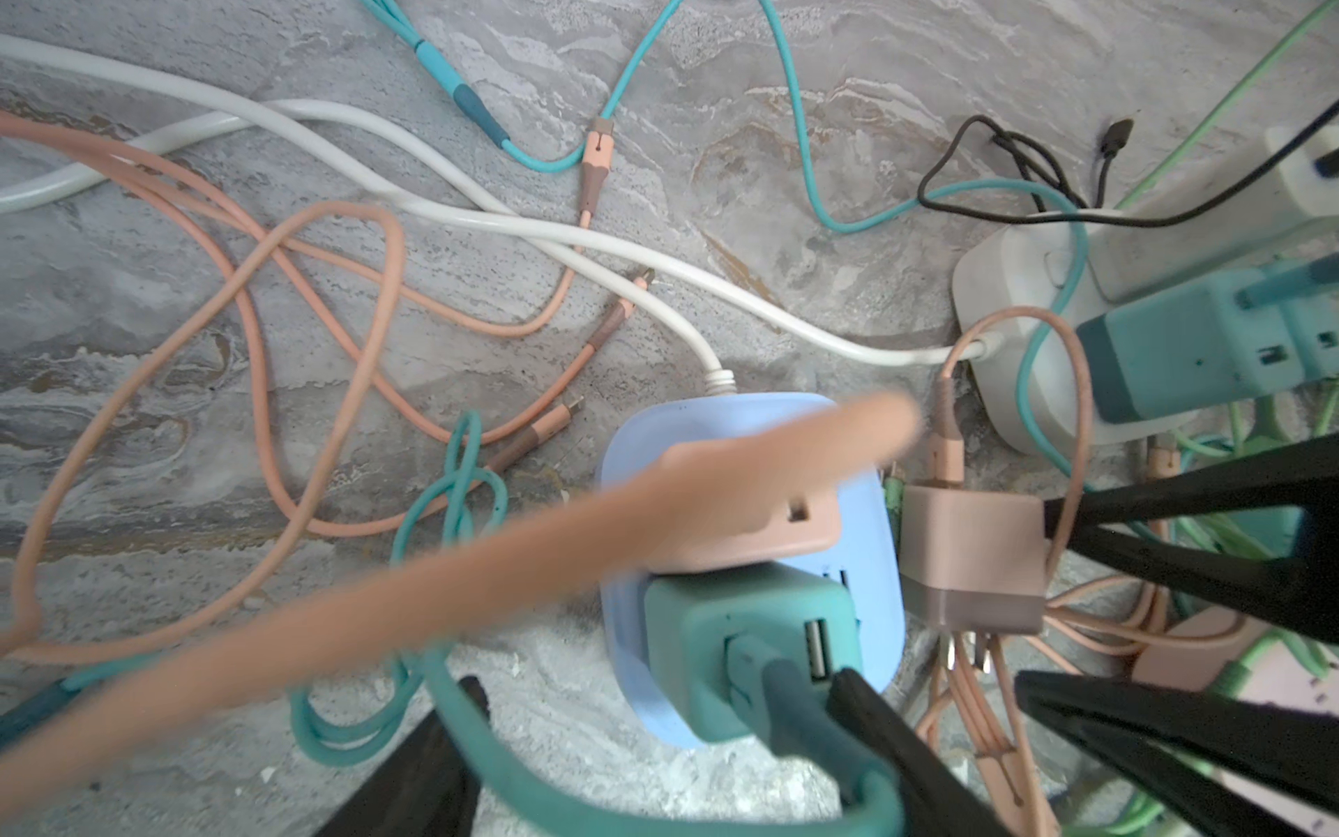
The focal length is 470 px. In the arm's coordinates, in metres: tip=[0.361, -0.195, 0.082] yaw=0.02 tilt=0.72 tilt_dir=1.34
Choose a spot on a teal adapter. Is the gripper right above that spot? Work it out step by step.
Teal adapter: pixel (774, 602)
Going straight down, the gripper lands at: (638, 677)
Offset right in the picture ~ 0.024 m
Offset up in the picture ~ 0.018 m
Picture right, in the arm's axes = (cos(yaw), sin(yaw)) = (cos(0.02), sin(0.02)) = (1.000, 0.020)
Picture up, in the arm's axes = (-sin(yaw), cos(yaw)) = (-0.020, 1.000)
Move = offset right * picture right + offset up * picture up = 0.024 * (1.000, 0.020) + 0.018 * (-0.020, 1.000) = (0.024, 0.018) m
Goal = tip + move = (0.361, -0.195) + (0.024, 0.018) = (0.385, -0.177) m
Length of the move = sqrt(0.024**2 + 0.018**2) = 0.030 m
Lined up (within 0.02 m)? 0.030 >= 0.02, so no
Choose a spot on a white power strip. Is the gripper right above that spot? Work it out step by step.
White power strip: pixel (1011, 271)
Going straight down, the gripper lands at: (638, 677)
Offset right in the picture ~ 0.162 m
Offset up in the picture ~ 0.132 m
Picture right, in the arm's axes = (cos(yaw), sin(yaw)) = (cos(0.02), sin(0.02)) = (1.000, 0.020)
Picture up, in the arm's axes = (-sin(yaw), cos(yaw)) = (-0.020, 1.000)
Move = offset right * picture right + offset up * picture up = 0.162 * (1.000, 0.020) + 0.132 * (-0.020, 1.000) = (0.159, 0.135) m
Goal = tip + move = (0.361, -0.195) + (0.159, 0.135) = (0.520, -0.060) m
Length of the move = sqrt(0.159**2 + 0.135**2) = 0.209 m
Lined up (within 0.02 m)? 0.209 >= 0.02, so no
